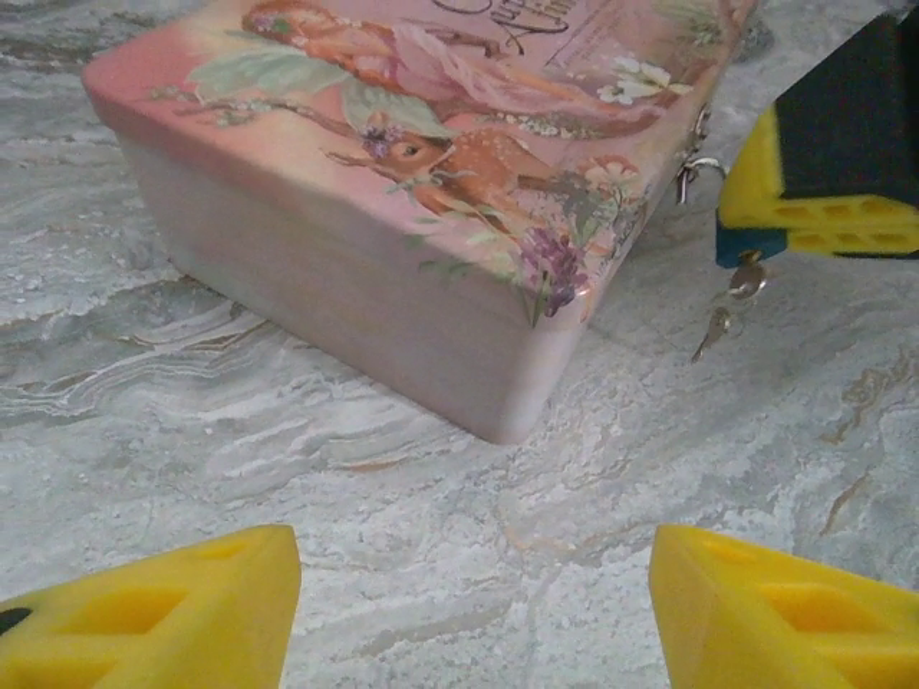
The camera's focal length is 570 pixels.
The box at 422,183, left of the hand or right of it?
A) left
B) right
A
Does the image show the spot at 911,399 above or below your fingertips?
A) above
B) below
A
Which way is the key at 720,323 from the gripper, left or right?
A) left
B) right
B
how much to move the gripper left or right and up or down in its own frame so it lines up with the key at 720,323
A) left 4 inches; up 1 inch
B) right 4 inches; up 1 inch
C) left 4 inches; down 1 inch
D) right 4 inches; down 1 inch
D
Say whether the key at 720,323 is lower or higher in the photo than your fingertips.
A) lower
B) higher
B
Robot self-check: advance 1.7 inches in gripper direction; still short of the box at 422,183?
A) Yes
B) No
A
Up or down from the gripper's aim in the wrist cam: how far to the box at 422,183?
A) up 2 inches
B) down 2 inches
A
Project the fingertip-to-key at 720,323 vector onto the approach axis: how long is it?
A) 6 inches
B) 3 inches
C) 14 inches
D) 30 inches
A
